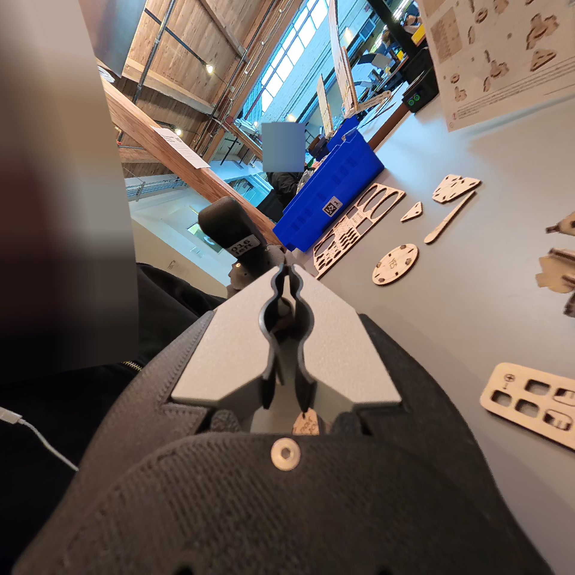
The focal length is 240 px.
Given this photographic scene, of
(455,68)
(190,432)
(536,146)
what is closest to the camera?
(190,432)

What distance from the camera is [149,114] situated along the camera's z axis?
3997 millimetres

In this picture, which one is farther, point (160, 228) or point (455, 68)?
point (160, 228)

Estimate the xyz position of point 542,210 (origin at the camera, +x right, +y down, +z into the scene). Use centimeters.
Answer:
(16.3, -4.9, 15.5)

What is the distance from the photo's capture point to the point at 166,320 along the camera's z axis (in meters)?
0.387

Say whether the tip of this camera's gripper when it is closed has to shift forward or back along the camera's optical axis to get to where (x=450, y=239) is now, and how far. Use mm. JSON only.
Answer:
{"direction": "forward", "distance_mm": 55}

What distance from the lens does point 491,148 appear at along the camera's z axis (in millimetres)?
246

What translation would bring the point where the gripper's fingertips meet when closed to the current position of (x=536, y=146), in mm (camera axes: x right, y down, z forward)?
(202, -100, 43)

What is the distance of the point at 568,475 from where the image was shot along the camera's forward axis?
8.3cm

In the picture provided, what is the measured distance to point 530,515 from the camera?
8.4cm

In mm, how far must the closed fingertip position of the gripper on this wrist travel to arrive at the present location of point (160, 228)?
4750

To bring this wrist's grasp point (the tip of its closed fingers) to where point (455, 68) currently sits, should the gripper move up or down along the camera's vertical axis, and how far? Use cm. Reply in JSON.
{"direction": "up", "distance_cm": 23.4}

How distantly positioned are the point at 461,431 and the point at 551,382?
78 mm

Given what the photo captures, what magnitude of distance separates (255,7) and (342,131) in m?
4.722

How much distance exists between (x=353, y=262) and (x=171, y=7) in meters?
4.253

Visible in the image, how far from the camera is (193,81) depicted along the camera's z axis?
14.751ft

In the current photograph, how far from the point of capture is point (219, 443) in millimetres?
51

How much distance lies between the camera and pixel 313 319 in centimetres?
9.2

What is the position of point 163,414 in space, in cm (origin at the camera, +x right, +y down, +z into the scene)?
(-3.1, 3.2, 6.0)

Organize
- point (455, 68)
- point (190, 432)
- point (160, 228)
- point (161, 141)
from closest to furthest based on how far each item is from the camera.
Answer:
point (190, 432) < point (455, 68) < point (161, 141) < point (160, 228)

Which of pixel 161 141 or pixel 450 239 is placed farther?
pixel 161 141

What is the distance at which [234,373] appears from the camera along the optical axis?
0.071 metres

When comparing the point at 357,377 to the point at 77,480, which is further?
the point at 357,377

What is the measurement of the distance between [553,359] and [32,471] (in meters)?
0.389

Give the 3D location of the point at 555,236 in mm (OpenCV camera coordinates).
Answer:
(153, -29, 138)

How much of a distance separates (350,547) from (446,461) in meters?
0.028

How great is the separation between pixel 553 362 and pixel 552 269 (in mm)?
40
